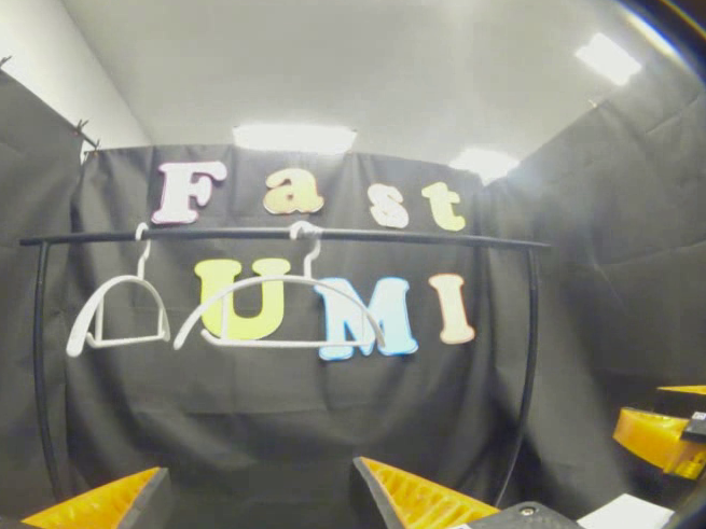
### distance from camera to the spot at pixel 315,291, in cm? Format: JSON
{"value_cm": 121.0}

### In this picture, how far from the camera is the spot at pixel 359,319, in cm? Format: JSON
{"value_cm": 118.6}

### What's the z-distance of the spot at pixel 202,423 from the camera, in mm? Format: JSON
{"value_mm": 895}

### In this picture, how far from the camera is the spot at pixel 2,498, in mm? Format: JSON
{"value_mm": 378}

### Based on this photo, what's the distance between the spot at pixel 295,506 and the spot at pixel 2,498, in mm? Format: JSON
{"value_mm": 1022}

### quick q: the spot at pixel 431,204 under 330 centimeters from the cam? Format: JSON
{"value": true}

